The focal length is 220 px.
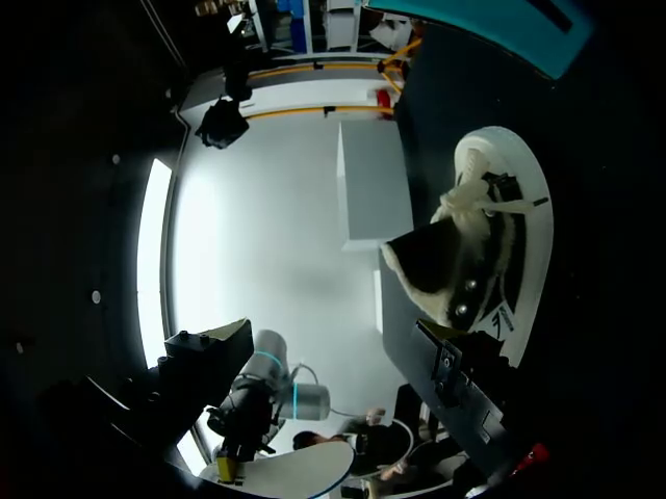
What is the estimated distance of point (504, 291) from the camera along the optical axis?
5.07 inches

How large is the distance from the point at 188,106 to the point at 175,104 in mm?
384

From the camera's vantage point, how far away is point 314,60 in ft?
5.181

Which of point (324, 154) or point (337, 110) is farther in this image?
point (324, 154)

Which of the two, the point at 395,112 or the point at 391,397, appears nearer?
the point at 395,112

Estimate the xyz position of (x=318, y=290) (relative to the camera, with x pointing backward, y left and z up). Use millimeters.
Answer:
(-1616, 119, -323)

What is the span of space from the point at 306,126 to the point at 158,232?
5.785 ft

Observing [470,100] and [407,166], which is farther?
[407,166]

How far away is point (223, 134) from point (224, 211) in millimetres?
688

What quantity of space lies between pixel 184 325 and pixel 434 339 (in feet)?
7.090

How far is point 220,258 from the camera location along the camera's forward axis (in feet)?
5.417

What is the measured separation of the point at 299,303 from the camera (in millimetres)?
1600

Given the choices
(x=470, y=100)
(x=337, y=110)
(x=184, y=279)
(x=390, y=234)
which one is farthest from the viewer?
(x=184, y=279)

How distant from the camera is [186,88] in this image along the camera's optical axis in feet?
6.274

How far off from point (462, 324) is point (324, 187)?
1.715 metres

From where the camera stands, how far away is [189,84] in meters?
1.928

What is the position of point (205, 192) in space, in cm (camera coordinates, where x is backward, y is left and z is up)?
(-175.6, 120.7, 50.8)

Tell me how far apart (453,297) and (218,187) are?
2.075 m

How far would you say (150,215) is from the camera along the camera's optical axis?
4.921ft

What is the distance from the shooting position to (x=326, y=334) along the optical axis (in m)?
1.565

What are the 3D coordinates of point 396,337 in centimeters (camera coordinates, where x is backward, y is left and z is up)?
(-60.3, -18.7, -27.1)

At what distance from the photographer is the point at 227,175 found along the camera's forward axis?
70.08 inches

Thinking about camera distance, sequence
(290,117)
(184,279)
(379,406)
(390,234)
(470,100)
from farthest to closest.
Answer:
(290,117), (184,279), (379,406), (390,234), (470,100)
